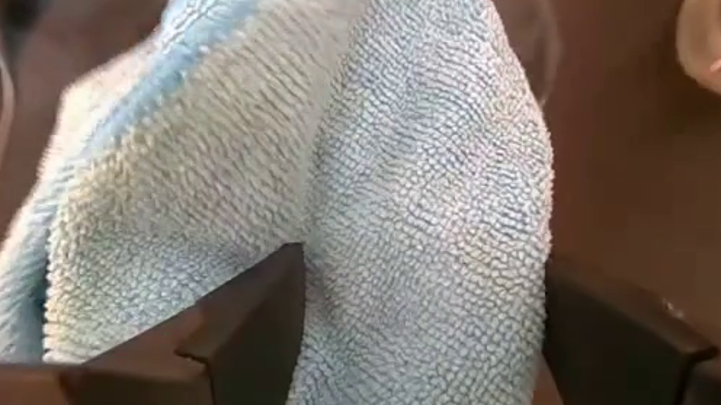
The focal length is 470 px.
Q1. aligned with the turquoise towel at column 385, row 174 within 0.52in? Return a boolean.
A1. False

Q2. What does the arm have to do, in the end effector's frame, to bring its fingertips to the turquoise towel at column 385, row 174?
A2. Left 0.3in, then up 0.9in, then forward 0.3in

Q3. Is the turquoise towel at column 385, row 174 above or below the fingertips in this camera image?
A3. Above

